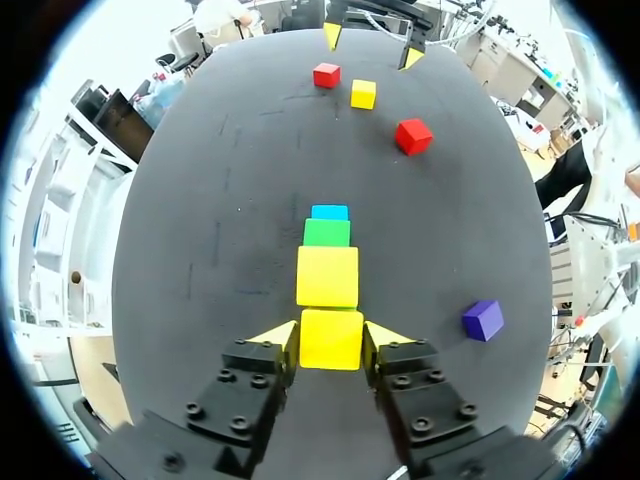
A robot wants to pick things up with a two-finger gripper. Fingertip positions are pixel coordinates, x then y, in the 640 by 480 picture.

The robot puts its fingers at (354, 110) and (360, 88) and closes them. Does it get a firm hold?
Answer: Yes

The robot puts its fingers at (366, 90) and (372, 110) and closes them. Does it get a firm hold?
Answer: Yes

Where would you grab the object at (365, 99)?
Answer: [[344, 96], [380, 102]]

